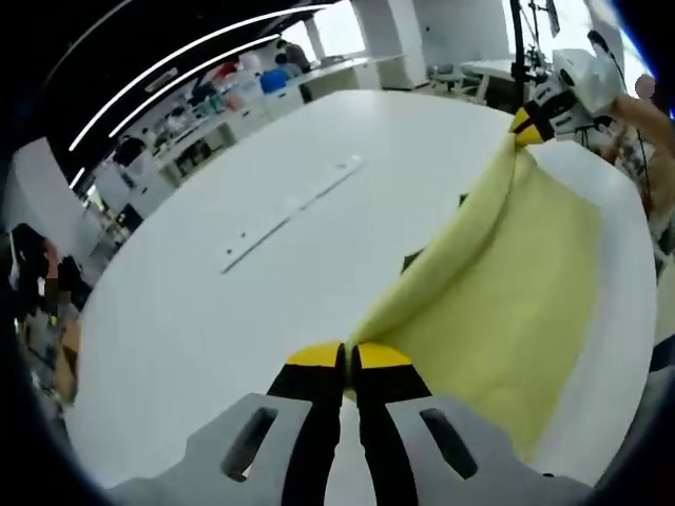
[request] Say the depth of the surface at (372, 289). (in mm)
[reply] It's about 216 mm away.
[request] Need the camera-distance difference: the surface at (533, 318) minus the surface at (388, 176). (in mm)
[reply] -192 mm.
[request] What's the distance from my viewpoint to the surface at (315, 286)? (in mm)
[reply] Maybe 237 mm.
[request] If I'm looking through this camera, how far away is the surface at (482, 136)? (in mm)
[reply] That's 350 mm.
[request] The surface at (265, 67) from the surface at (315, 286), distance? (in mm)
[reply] About 5818 mm.
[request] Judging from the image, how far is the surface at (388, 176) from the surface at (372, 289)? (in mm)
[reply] The distance is about 192 mm.
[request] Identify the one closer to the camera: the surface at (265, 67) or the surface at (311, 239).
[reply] The surface at (311, 239), it seems.
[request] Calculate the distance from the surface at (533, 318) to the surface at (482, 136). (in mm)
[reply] Around 376 mm, point to point.
